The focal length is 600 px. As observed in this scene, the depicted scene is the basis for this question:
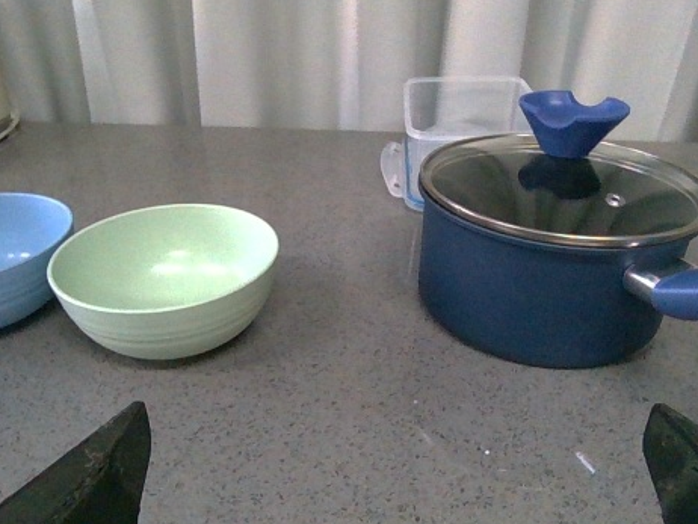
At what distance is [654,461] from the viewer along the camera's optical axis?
0.097 m

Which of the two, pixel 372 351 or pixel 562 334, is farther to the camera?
pixel 372 351

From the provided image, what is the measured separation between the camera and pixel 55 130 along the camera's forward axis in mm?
772

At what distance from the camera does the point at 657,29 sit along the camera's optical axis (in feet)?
2.251

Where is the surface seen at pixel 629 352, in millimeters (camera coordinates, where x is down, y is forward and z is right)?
(54, 360, 168)

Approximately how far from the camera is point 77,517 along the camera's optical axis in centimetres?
7.4

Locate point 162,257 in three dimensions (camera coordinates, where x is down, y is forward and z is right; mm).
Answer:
(-3, 422, -132)

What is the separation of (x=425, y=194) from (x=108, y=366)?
0.716ft

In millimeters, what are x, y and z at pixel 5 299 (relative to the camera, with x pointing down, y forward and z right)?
(23, 359, -209)

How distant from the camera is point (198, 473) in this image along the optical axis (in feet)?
0.933

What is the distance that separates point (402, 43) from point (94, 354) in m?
0.521

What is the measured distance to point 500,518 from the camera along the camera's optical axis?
0.870 ft

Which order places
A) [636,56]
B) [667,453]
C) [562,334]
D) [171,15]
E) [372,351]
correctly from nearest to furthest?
[667,453]
[562,334]
[372,351]
[636,56]
[171,15]

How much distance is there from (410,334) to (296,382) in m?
0.085

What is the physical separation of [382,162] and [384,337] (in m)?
0.308

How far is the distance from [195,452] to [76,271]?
5.97 inches

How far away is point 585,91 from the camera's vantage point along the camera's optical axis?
737 millimetres

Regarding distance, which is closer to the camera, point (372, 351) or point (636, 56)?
point (372, 351)

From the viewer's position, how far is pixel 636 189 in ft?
1.180

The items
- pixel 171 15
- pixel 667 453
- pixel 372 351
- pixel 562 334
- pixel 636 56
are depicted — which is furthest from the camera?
pixel 171 15

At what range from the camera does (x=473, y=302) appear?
0.359 metres

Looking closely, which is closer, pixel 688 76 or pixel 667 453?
pixel 667 453

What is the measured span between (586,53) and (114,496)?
2.497 feet
